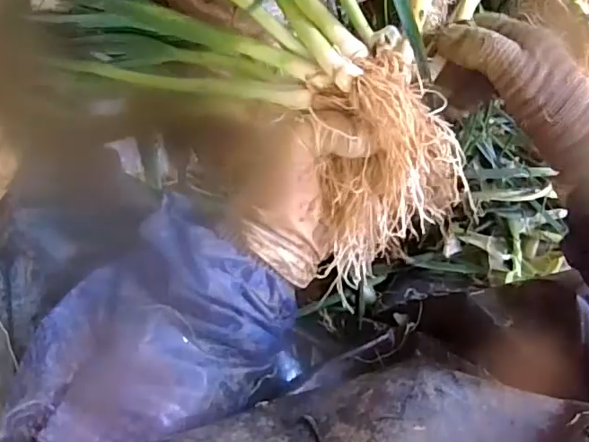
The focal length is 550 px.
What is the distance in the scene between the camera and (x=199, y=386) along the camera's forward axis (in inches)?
11.52

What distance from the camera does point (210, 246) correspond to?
1.000ft

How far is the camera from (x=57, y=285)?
0.334 m

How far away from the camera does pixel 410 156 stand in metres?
0.291

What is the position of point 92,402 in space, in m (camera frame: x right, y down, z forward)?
(-0.115, 0.096, 0.280)

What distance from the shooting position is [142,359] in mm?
286

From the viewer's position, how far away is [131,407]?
11.07 inches

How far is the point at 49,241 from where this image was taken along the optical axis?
34.2 cm

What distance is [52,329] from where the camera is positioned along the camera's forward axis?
292mm

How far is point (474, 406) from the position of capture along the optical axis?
26.2cm
